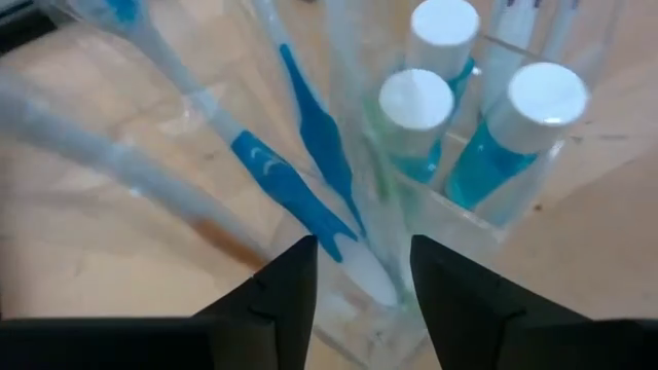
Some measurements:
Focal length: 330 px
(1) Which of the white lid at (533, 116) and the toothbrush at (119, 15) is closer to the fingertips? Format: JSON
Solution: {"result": "white lid"}
